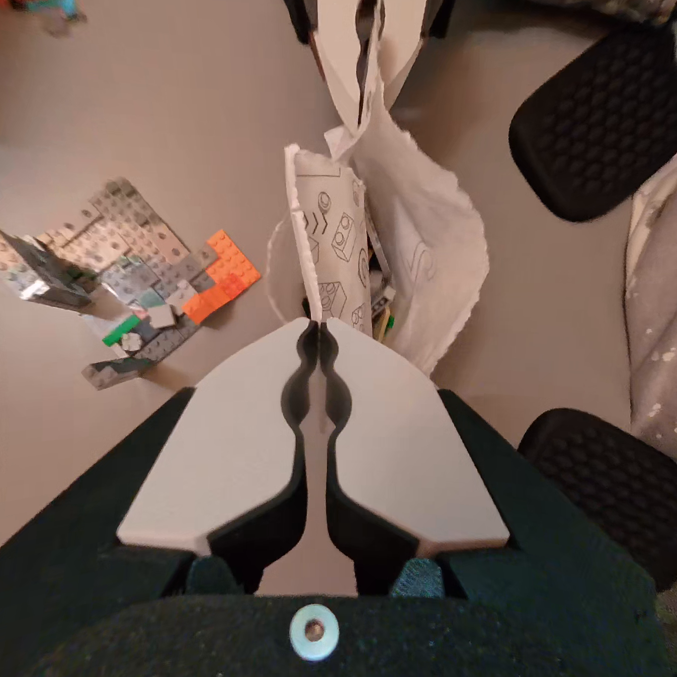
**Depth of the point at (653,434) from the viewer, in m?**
0.398 meters

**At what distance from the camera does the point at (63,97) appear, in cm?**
31.3 centimeters

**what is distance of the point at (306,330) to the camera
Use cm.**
11.8 centimeters

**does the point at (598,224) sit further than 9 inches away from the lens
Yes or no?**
Yes

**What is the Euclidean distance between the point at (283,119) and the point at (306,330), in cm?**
29.5 centimeters

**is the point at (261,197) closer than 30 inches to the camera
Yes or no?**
Yes

